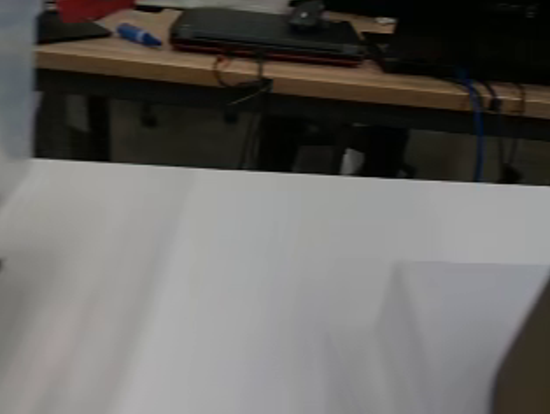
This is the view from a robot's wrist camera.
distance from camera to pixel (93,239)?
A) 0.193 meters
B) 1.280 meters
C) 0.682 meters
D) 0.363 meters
D)
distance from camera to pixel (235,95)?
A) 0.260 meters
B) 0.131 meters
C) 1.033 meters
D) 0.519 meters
C)
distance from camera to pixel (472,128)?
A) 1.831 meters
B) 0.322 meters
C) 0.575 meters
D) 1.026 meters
D)
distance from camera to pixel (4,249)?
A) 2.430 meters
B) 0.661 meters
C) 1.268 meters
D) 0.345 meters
D)
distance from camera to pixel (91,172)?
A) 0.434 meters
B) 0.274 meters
A)
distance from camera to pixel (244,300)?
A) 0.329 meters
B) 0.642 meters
A)
